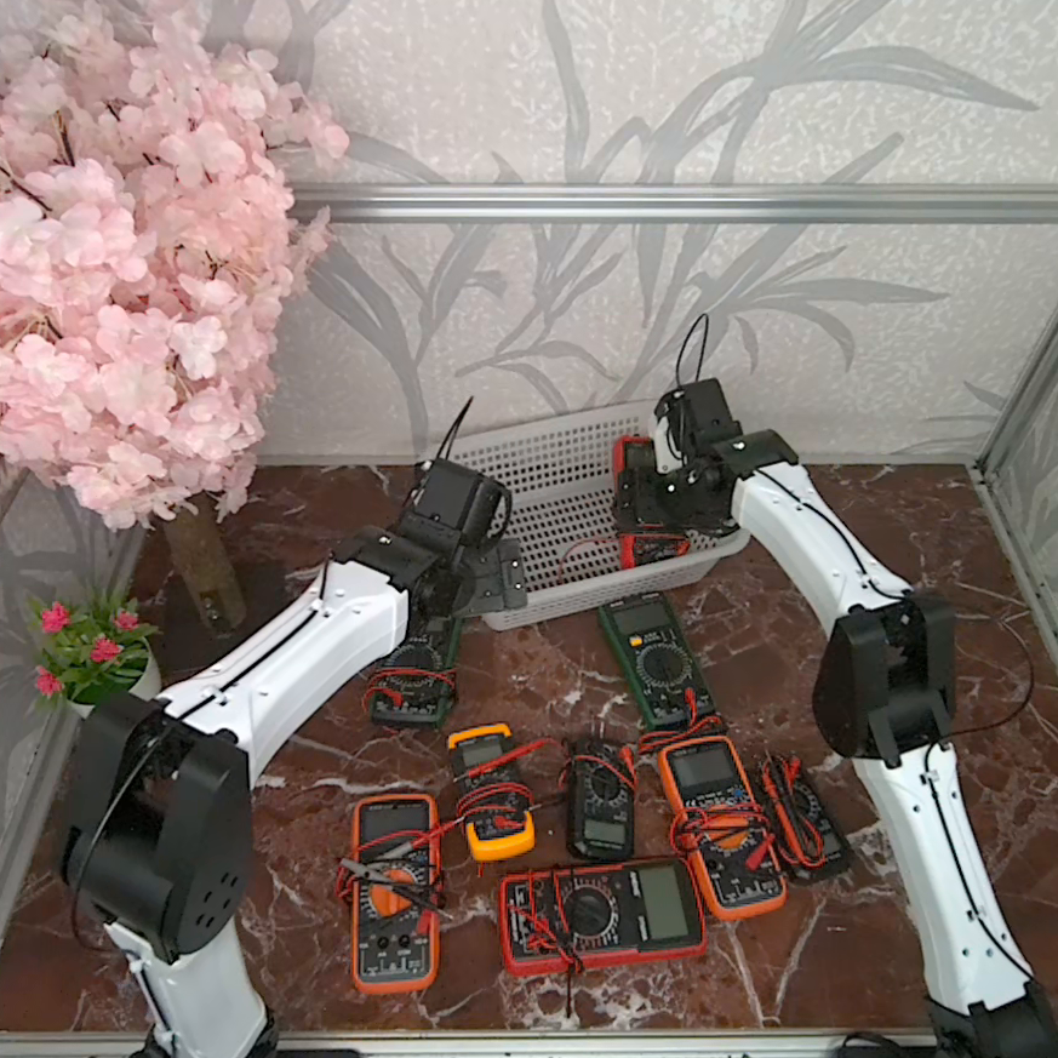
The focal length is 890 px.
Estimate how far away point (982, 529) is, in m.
1.166
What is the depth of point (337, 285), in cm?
106.1
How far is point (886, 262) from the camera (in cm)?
104.9
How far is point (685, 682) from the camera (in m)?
0.983
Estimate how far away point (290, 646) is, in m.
0.550
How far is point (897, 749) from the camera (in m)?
0.685
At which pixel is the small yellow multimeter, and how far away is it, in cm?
(503, 828), 85.8 cm
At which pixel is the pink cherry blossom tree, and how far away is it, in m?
(73, 245), 0.533 m
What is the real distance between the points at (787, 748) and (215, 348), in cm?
70.8
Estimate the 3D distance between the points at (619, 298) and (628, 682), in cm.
46.1
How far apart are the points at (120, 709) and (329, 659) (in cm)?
12.4
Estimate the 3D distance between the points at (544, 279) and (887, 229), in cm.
39.6
